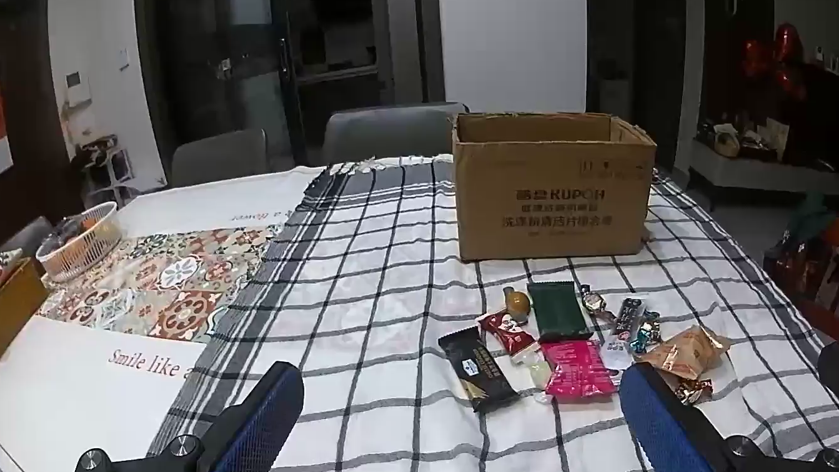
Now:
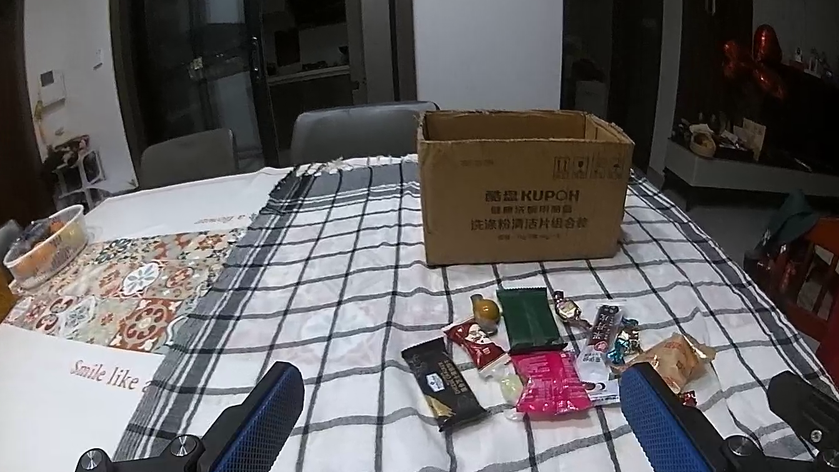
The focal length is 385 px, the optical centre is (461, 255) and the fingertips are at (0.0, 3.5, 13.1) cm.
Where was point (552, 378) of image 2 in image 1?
[578, 364]
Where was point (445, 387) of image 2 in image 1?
[479, 372]
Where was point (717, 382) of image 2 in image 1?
[732, 372]
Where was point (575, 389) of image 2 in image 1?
[599, 374]
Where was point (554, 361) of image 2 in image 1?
[580, 349]
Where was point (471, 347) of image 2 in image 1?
[503, 336]
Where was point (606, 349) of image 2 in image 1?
[629, 339]
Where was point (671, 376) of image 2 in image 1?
[689, 363]
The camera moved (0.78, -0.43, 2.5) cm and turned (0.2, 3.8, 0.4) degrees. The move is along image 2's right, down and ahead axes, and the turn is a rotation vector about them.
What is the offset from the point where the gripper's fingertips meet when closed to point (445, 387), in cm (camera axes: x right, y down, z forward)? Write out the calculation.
Match in image 1: (479, 372)
Lens distortion: too large to triangulate
Depth ≈ 29.1 cm
Right of the camera ≈ -1.2 cm
Down from the camera ≈ 10.4 cm
From the fingertips = (right, down, depth) − fingertips = (-1.2, 10.4, 29.1) − (0.0, 3.5, 13.1) = (-1.2, 6.9, 16.0) cm
If I closed now, would that point be between the fingertips? no
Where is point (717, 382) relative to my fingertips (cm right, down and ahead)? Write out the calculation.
Match in image 1: (732, 372)
Lens distortion: too large to triangulate
Depth ≈ 26.5 cm
Right of the camera ≈ 22.1 cm
Down from the camera ≈ 10.9 cm
From the fingertips = (right, down, depth) − fingertips = (22.1, 10.9, 26.5) − (0.0, 3.5, 13.1) = (22.1, 7.4, 13.4) cm
If I closed now, would that point be between the fingertips? no
